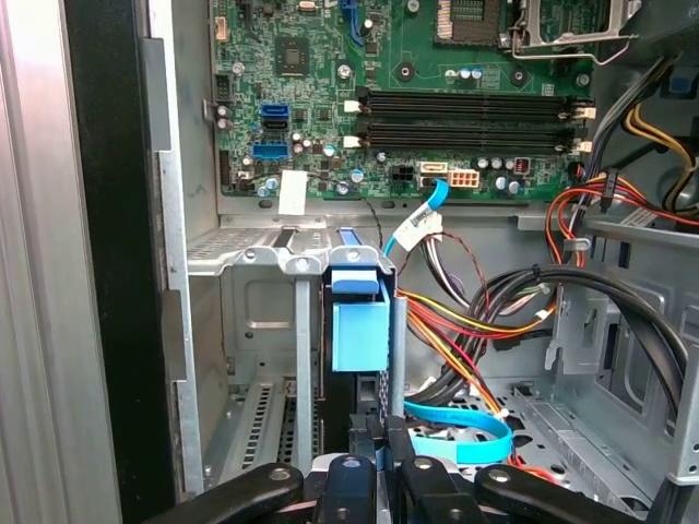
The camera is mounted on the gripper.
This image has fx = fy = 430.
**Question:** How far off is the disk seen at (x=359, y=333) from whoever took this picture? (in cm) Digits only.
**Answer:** 15.9

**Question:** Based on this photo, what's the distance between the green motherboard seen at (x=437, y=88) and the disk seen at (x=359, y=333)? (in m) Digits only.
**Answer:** 0.189

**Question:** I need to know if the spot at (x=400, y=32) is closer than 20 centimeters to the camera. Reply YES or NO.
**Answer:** NO

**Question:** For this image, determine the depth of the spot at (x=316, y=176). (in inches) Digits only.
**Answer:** 11.0

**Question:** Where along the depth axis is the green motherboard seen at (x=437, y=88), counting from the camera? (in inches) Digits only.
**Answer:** 10.8

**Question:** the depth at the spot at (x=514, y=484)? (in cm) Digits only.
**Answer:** 9.9

